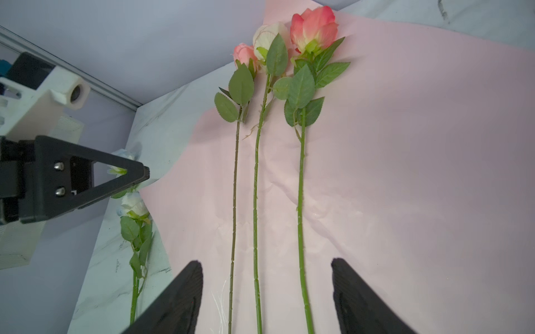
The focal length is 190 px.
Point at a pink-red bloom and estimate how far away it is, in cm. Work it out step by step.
Pixel: (315, 27)
Edge pixels: (290, 34), (337, 26)
Span in the image = sqrt((337 - 290)^2 + (34 - 26)^2) = 48 px
Physical span ≈ 6.6 cm
Depth = focal length * physical span / span in the image = 190 * 6.6 / 48 = 26.1 cm
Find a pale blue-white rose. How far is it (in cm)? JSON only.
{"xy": [132, 208], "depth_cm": 44.7}
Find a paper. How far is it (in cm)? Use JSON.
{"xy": [420, 166], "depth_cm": 20.1}
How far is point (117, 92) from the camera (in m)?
0.66
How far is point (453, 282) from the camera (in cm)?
16.5
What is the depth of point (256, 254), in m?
0.26
